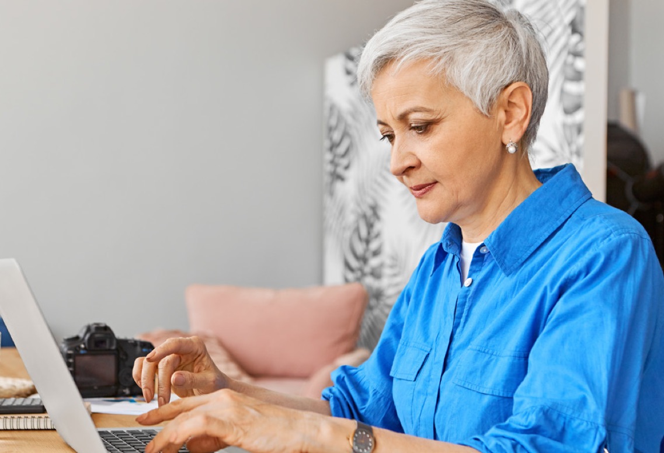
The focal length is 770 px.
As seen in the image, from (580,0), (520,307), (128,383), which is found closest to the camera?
(520,307)

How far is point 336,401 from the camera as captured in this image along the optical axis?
4.60 ft

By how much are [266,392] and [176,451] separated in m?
0.42

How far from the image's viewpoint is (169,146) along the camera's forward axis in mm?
3879

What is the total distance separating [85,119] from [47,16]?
20.1 inches

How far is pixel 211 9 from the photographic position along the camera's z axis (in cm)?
393

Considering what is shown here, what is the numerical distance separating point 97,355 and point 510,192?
0.90m

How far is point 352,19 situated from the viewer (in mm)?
4223

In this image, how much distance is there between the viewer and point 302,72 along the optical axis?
4.13 m

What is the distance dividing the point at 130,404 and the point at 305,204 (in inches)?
108

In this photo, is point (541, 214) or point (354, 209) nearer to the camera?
point (541, 214)

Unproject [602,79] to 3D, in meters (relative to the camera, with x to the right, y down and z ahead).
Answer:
(0.87, -0.47, 2.47)

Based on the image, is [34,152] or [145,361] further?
[34,152]

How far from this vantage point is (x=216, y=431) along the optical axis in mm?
865

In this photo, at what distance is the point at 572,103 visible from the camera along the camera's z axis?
248 cm

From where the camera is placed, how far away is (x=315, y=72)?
164 inches

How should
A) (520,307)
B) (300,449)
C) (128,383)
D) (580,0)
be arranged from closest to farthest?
(300,449)
(520,307)
(128,383)
(580,0)

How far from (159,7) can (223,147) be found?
76cm

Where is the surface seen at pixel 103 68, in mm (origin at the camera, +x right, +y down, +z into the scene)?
(-1116, -770, 3738)

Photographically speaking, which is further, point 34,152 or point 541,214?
point 34,152

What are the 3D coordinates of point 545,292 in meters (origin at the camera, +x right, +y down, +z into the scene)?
(0.29, 0.09, 1.04)

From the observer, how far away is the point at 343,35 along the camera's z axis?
13.8ft

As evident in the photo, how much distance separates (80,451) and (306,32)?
3376 millimetres
